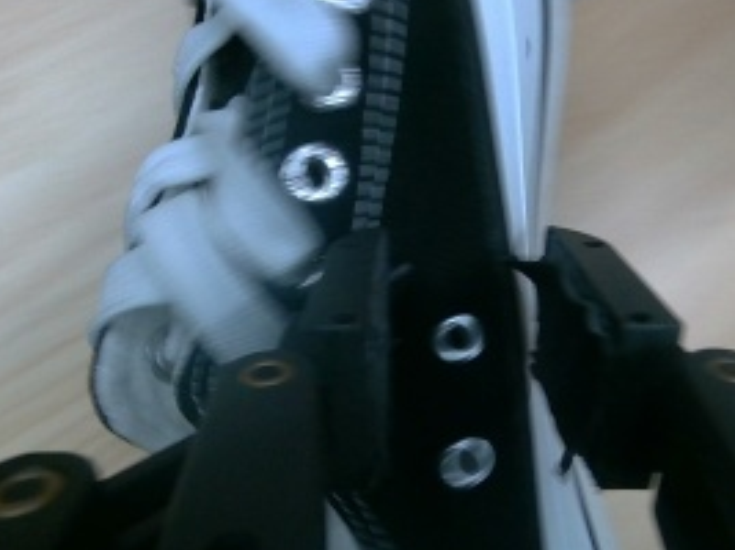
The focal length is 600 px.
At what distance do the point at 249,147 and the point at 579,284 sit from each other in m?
0.060

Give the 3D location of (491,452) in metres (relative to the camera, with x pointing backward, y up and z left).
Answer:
(-0.097, -0.030, -0.021)

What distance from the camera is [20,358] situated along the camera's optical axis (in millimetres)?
169

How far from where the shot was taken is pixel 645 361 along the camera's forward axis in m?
0.076

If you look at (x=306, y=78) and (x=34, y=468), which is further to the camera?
(x=306, y=78)

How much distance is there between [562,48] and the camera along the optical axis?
0.628ft

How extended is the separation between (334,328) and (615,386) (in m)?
0.038

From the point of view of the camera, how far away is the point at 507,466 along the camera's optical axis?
9.7cm

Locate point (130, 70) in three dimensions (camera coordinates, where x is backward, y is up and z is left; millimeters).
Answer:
(-179, 58, 66)

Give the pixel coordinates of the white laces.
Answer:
(207, 224)

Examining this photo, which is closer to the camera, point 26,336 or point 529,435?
point 529,435

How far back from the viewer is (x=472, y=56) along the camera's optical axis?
0.330 feet

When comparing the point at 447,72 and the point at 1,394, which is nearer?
the point at 447,72

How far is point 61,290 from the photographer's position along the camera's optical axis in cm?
17.1

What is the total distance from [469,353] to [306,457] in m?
0.043

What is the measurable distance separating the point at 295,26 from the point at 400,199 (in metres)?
0.033

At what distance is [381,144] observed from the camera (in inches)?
4.06

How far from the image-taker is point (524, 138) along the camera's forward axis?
4.15 inches
